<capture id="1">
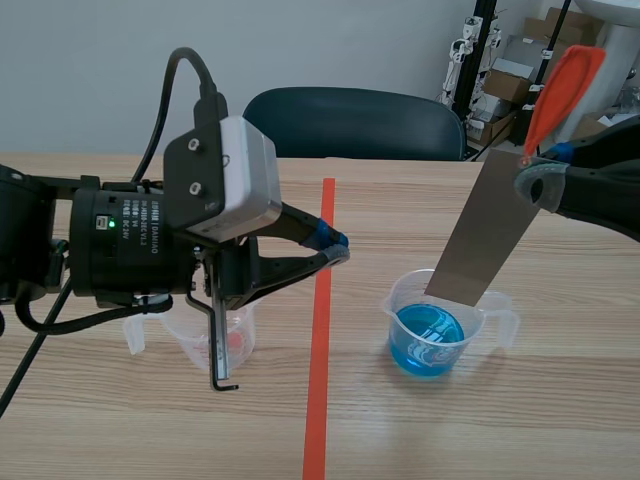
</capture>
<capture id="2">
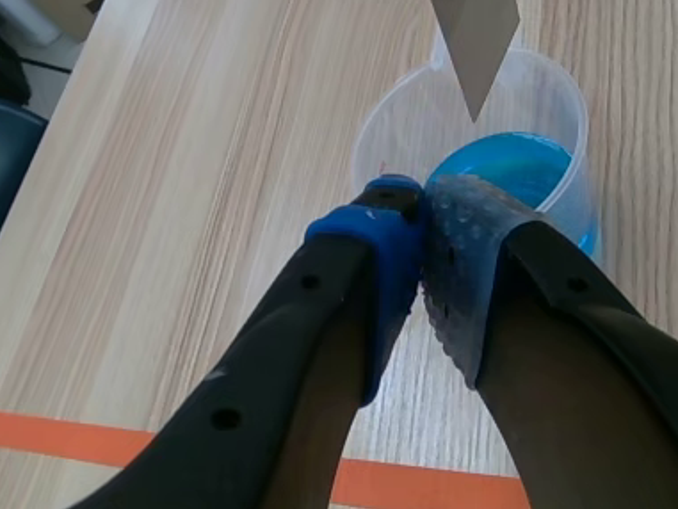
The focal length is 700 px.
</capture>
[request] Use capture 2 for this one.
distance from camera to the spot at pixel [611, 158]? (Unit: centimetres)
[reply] 32.5
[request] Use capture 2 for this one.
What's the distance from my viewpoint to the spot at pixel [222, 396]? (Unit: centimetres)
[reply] 7.4
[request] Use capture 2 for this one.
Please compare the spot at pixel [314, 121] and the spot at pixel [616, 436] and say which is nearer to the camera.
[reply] spot at pixel [616, 436]
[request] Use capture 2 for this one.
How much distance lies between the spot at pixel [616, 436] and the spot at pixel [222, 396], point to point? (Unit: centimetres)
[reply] 4.3
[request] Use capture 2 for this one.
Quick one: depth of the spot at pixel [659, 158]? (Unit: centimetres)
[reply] 31.3
